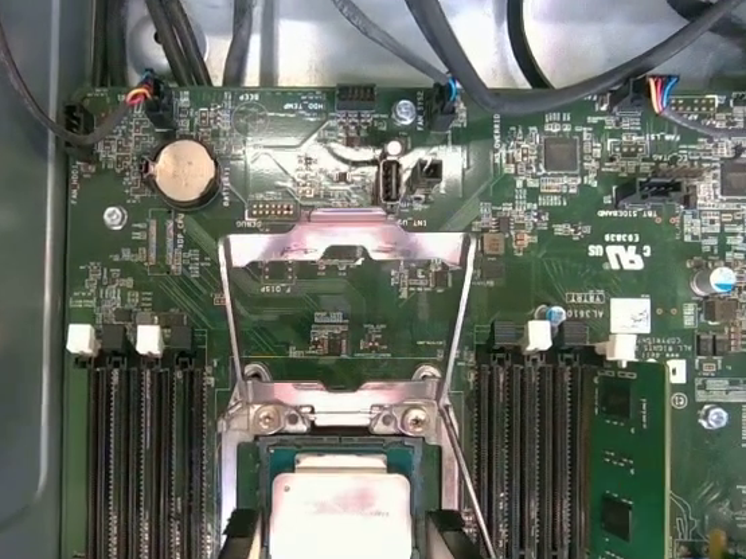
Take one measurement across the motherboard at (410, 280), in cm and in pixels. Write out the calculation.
Real size ~ 14.6 cm
Edges: (404, 547), (415, 89)
Size in pixels = sqrt((415 - 404)**2 + (547 - 89)**2) = 458 px
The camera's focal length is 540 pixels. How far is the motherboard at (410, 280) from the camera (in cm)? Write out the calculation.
Depth = focal length * real size / size in pixels = 540 * 14.6 / 458 = 17.2 cm
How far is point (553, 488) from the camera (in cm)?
16.8
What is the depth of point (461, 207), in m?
0.17
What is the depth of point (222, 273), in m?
0.17
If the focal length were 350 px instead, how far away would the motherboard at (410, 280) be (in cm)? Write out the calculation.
Depth = focal length * real size / size in pixels = 350 * 14.6 / 458 = 11.2 cm
